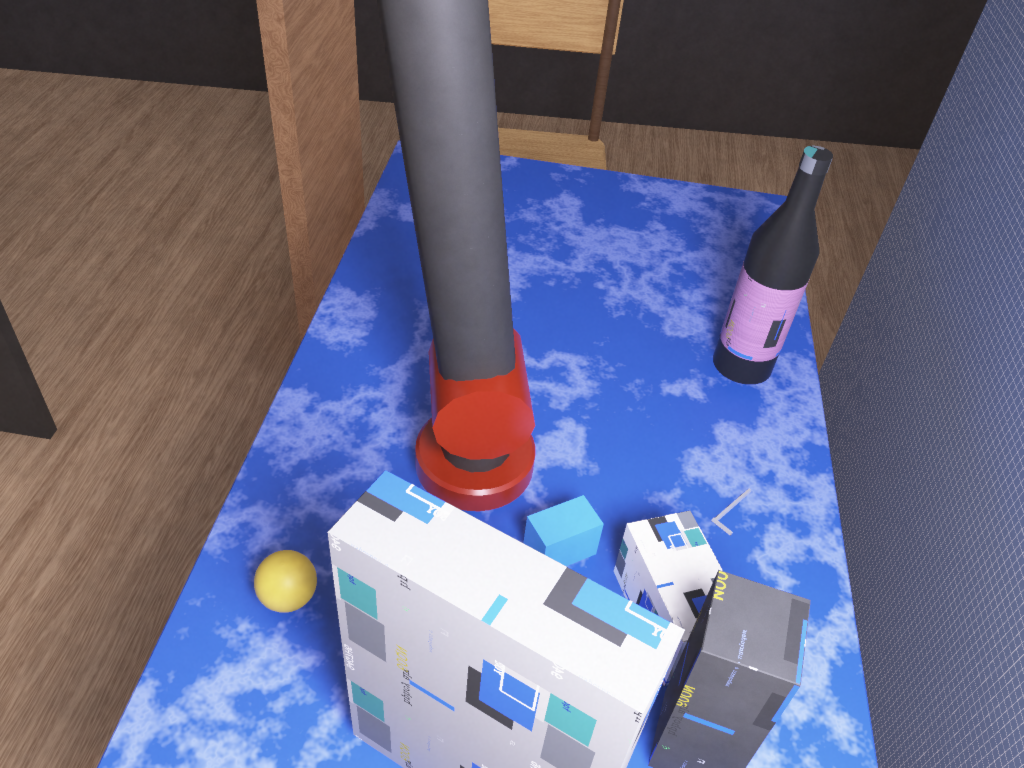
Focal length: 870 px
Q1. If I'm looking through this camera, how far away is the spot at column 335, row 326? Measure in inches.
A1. The z-distance from the camera to the spot at column 335, row 326 is 43.4 inches.

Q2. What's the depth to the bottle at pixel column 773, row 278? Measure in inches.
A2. From the lens, the bottle at pixel column 773, row 278 is about 38.2 inches away.

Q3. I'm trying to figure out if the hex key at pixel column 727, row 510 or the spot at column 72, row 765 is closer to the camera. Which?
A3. In the comparison between the hex key at pixel column 727, row 510 and the spot at column 72, row 765, the closer to the camera is the hex key at pixel column 727, row 510.

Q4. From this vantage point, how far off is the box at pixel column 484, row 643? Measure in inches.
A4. The estimated depth of the box at pixel column 484, row 643 from the camera is 20.2 inches.

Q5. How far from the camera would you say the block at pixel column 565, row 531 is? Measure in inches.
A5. From where the picture was taken, the block at pixel column 565, row 531 is about 33.2 inches away.

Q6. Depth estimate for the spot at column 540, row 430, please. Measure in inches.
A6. The distance between the camera and the spot at column 540, row 430 comes out to 39.5 inches.

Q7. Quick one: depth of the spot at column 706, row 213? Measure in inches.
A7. Measured from the camera, the spot at column 706, row 213 is 53.2 inches away.

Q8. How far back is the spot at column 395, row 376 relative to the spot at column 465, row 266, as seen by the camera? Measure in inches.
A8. Measured from the camera, the spot at column 395, row 376 sits behind the spot at column 465, row 266 by 13.1 inches.

